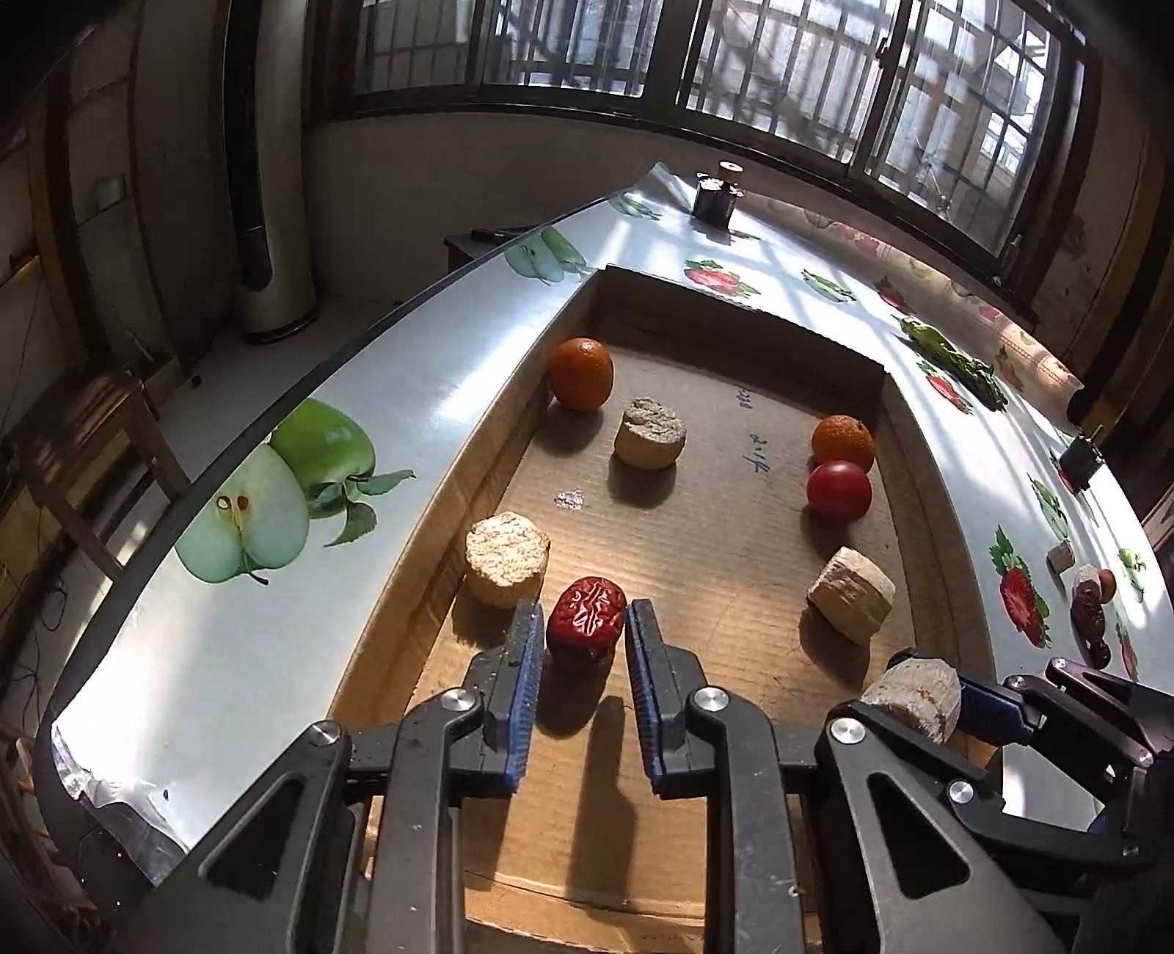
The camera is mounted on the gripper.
Is the breadth of the beige block smaller than 5 cm? Reply YES or NO.
YES
Say how far the wrinkled red date at (585,624) is from the beige block at (508,560). Round it.
About 3 cm
What's the depth to the red round fruit? Round it.
About 17 cm
Which is closer: the beige block, the shallow cardboard tray?
The beige block
which one closer to camera, the wrinkled red date or the dark jar?
The wrinkled red date
Can you estimate how far the dark jar at (716,199) is from the red round fruit at (839,490)? Round it.
About 52 cm
